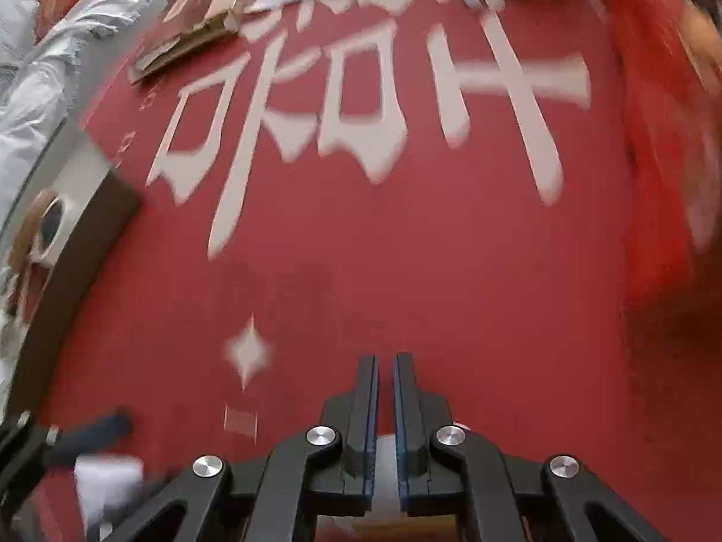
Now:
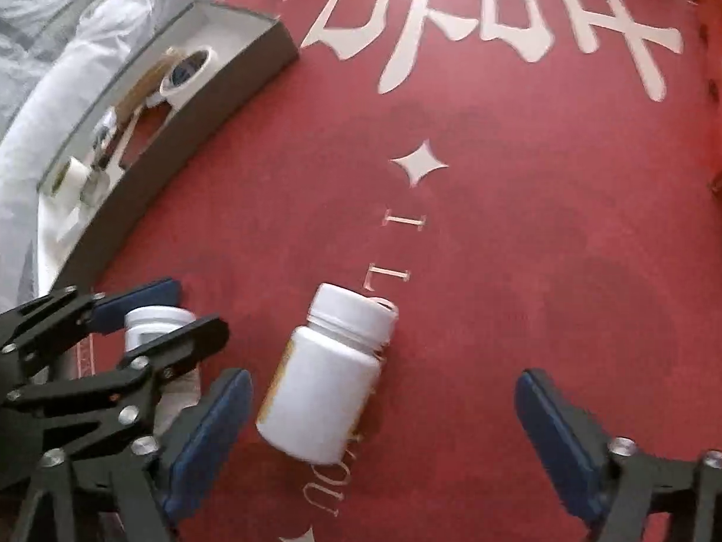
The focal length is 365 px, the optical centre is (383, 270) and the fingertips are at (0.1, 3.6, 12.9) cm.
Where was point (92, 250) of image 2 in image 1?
[21, 404]
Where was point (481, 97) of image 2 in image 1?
[313, 247]
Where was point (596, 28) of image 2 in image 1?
[470, 94]
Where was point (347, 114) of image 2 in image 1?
[181, 287]
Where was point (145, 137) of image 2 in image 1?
[34, 295]
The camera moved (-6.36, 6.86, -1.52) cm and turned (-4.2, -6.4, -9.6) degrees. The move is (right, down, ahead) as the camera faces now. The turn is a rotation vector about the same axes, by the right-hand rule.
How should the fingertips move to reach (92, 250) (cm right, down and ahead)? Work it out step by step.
Same point in image 1: (21, 404)
Lens distortion: too large to triangulate
Depth ≈ 20.0 cm
Right of the camera ≈ -20.9 cm
Down from the camera ≈ -1.5 cm
Offset = (right, down, depth) − fingertips = (-20.9, -1.5, 20.0) − (0.1, 3.6, 12.9) = (-21.0, -5.1, 7.1) cm
Is that point where the fingertips would close? no
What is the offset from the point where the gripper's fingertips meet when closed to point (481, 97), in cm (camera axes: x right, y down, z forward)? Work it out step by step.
Same point in image 1: (313, 247)
Lens distortion: too large to triangulate
Depth ≈ 17.6 cm
Right of the camera ≈ 5.3 cm
Down from the camera ≈ -9.3 cm
Offset = (right, down, depth) − fingertips = (5.3, -9.3, 17.6) − (0.1, 3.6, 12.9) = (5.2, -12.9, 4.7) cm
Is that point where the fingertips would close? no
